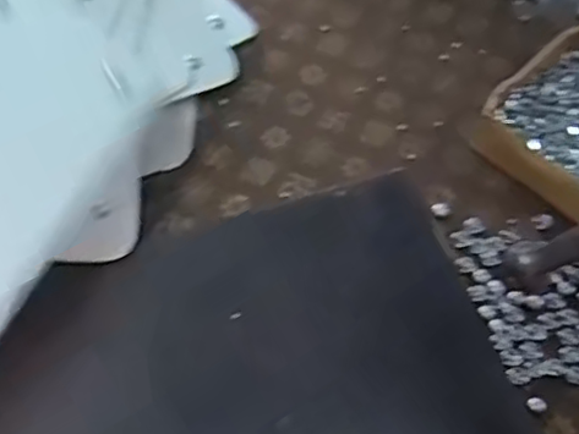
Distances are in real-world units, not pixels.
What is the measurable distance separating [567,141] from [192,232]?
27.5 centimetres

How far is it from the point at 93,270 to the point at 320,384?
0.565ft

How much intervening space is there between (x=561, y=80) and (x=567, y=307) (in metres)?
0.18

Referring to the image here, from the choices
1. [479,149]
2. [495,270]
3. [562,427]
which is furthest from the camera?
[479,149]

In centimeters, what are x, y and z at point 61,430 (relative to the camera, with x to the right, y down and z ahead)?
(-13.6, 12.8, 44.2)

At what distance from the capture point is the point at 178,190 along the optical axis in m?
0.55

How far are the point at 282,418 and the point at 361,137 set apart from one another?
0.23 meters

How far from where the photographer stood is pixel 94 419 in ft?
1.46

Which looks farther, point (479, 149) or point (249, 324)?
point (479, 149)

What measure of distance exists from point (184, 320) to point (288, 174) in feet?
0.45

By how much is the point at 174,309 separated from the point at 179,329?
0.01 m

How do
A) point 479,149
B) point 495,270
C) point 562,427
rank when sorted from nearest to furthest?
point 562,427
point 495,270
point 479,149

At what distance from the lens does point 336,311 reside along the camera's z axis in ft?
1.57

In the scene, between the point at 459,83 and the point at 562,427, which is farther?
the point at 459,83

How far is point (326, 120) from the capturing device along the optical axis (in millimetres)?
581

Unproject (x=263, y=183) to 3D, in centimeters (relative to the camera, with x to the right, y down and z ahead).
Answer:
(-1.8, -2.2, 55.0)

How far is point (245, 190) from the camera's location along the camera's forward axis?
0.55 m

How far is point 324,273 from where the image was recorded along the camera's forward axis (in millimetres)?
498

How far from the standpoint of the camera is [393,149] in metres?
0.56

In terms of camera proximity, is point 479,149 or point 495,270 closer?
point 495,270

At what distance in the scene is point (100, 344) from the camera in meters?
0.47

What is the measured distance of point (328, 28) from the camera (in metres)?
0.62

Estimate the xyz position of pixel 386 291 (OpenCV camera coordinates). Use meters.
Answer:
(0.065, 0.050, 0.492)
